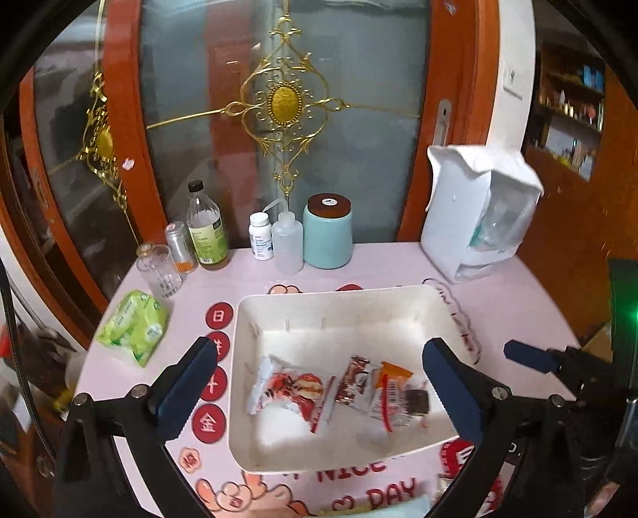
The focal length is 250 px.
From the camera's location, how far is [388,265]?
1.771 ft

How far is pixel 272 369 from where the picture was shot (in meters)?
0.307

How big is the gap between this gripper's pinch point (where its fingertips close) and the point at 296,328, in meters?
0.279

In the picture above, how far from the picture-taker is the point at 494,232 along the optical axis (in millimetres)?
426

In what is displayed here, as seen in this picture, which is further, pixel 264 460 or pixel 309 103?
pixel 309 103

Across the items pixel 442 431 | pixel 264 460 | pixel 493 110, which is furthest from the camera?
pixel 493 110

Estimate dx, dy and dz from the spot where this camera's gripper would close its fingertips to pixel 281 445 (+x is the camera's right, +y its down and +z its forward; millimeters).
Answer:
(-47, 197, 131)

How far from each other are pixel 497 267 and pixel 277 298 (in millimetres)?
550

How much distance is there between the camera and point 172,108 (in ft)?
1.151

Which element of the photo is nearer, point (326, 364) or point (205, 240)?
point (326, 364)

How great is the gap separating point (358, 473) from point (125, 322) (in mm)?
436

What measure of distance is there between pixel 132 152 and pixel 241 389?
0.509 meters

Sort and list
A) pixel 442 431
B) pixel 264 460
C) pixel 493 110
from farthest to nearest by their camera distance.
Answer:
pixel 493 110 → pixel 442 431 → pixel 264 460

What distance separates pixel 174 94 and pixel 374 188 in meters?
0.498

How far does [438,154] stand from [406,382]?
44.7cm

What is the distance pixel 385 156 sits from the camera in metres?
0.496

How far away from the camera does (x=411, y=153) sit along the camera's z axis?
19.37 inches

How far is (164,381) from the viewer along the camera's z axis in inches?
2.74

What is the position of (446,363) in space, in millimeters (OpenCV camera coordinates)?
(51, 37, 82)

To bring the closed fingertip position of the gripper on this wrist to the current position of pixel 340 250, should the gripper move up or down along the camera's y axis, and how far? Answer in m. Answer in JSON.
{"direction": "up", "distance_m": 0.074}

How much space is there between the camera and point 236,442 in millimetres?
211

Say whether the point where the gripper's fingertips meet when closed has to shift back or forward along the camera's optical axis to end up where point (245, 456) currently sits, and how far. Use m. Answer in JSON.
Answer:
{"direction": "forward", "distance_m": 0.087}

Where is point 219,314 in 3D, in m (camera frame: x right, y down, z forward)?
(-0.179, 0.082, 0.423)

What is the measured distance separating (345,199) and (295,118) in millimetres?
195

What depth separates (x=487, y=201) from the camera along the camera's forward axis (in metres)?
0.364

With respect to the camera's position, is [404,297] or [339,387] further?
[404,297]

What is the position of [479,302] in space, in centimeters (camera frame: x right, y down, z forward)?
(36.3, 7.1, 45.9)
